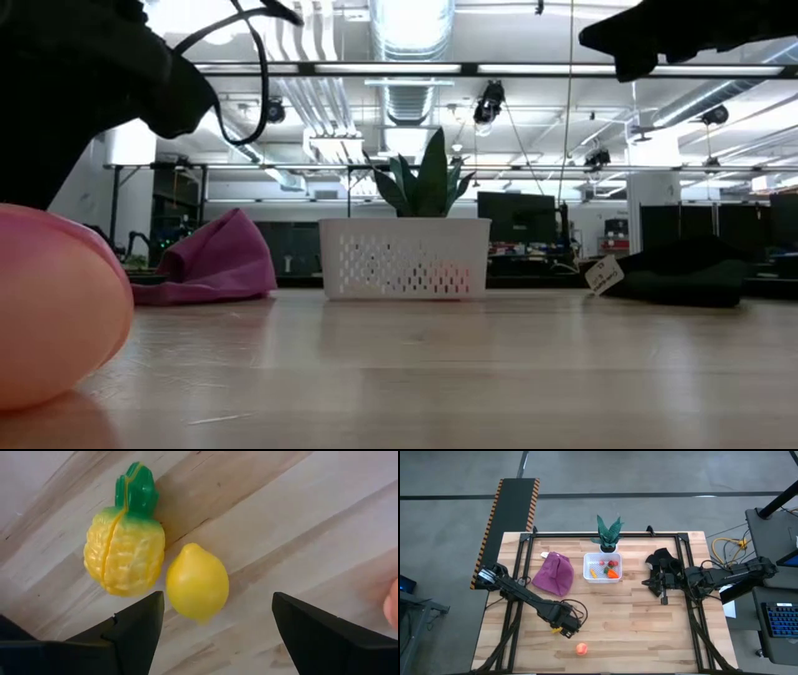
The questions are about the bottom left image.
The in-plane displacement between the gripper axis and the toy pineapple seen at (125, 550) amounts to 59mm to the left and 19mm up.
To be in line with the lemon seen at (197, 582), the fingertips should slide 12mm to the left.
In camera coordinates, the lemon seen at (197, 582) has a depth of 139mm.
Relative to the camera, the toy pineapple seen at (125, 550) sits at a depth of 132mm.
